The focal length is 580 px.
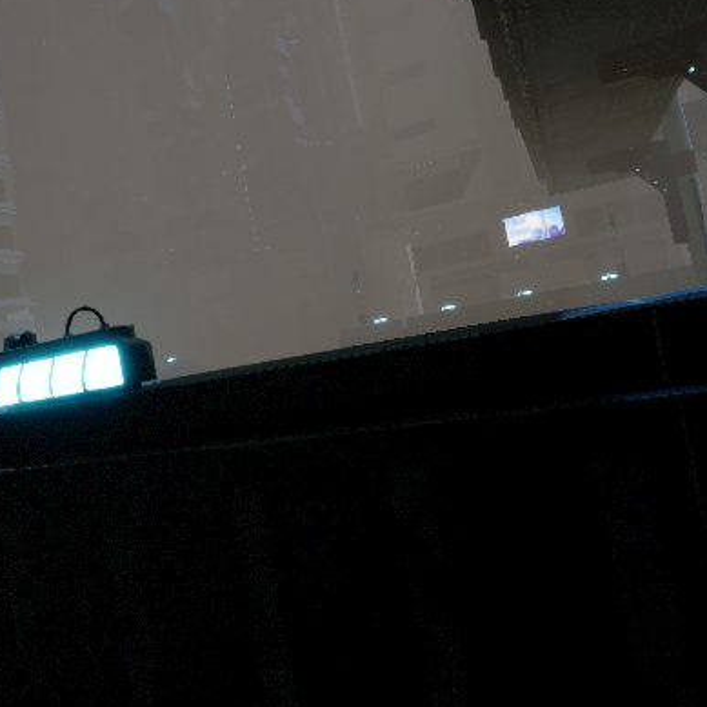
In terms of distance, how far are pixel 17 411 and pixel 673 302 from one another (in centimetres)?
395

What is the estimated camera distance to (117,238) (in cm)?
6979

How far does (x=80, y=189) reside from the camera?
7523cm

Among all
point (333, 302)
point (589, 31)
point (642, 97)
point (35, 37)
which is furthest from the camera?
point (35, 37)

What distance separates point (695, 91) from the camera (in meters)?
55.1

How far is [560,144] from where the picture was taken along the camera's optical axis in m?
24.2

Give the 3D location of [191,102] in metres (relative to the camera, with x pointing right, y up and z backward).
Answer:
(-19.09, 29.64, -65.03)

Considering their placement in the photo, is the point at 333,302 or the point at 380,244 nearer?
the point at 333,302

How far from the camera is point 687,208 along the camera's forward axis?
1032 inches

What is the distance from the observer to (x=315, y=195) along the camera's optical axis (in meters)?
62.9

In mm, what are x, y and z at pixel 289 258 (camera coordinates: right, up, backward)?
(-7288, 10936, -64812)

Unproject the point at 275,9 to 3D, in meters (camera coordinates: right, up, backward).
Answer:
(-8.91, 39.05, -61.87)

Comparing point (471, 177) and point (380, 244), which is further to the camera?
point (380, 244)

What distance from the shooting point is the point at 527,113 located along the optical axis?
20.2 metres

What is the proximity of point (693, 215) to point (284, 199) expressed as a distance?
42954mm

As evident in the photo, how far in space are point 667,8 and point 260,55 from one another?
183 feet

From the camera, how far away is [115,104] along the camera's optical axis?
7182cm

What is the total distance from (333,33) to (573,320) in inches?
3018

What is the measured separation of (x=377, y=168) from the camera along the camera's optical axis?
209 feet

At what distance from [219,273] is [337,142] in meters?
20.7

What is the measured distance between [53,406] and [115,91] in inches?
3215

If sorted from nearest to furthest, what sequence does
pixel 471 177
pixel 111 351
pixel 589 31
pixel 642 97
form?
pixel 111 351 → pixel 589 31 → pixel 642 97 → pixel 471 177

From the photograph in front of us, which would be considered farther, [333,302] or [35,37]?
[35,37]
